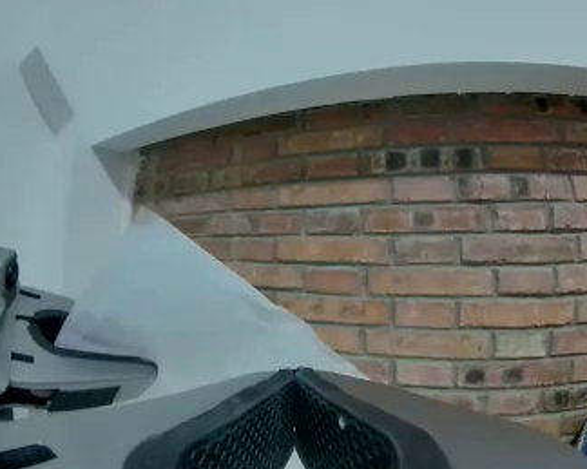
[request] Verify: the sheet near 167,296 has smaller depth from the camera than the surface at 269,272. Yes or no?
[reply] Yes
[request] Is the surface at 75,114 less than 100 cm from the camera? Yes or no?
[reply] Yes
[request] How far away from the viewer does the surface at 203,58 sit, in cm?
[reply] 50.1 cm
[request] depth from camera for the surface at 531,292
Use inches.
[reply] 15.9 in
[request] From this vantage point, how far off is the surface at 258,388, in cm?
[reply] 9.0 cm
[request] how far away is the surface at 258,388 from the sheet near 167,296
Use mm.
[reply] 96 mm
